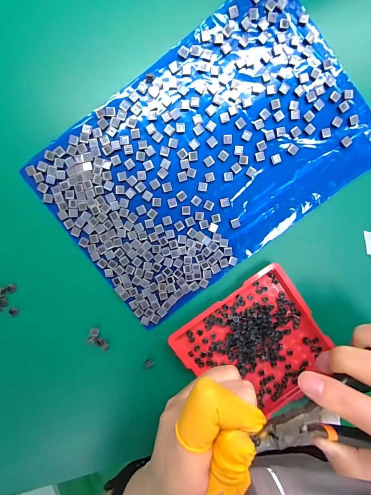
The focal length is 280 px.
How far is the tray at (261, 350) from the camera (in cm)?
21.6
